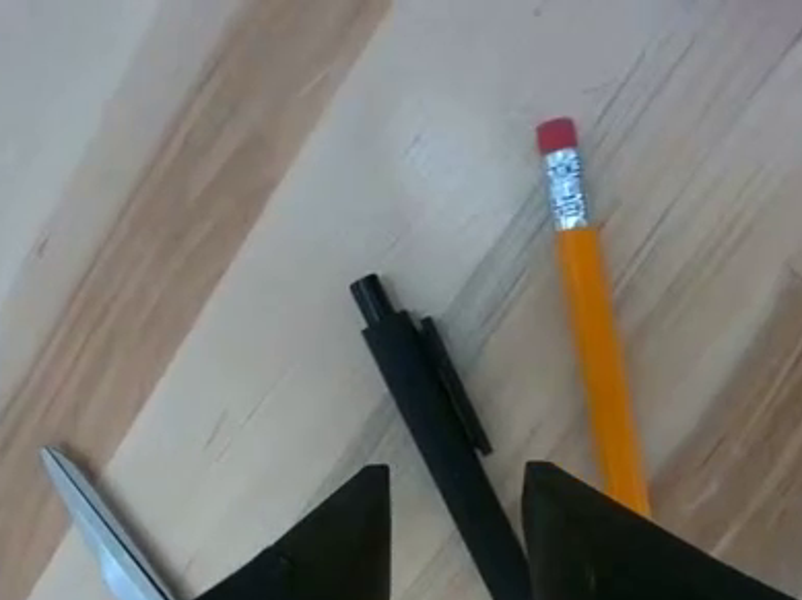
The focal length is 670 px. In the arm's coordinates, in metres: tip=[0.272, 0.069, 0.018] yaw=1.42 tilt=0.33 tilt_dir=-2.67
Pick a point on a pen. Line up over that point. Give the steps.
Pen: at (440, 421)
Where the gripper would land: (476, 467)
Offset right in the picture: about -0.006 m
Offset up in the picture: about 0.009 m
Picture right, in the arm's axes = (cos(yaw), sin(yaw)) = (cos(1.42), sin(1.42)) = (0.150, 0.989)
Picture up, in the arm's axes = (-sin(yaw), cos(yaw)) = (-0.989, 0.150)
Move = offset right * picture right + offset up * picture up = -0.006 * (0.150, 0.989) + 0.009 * (-0.989, 0.150) = (-0.010, -0.005) m
New position = tip + move = (0.272, 0.069) + (-0.010, -0.005) = (0.262, 0.064) m
Length of the move = sqrt((-0.010)^2 + (-0.005)^2) = 0.011 m
Lined up to begin with (within 0.02 m)? 0.011 < 0.02, so yes
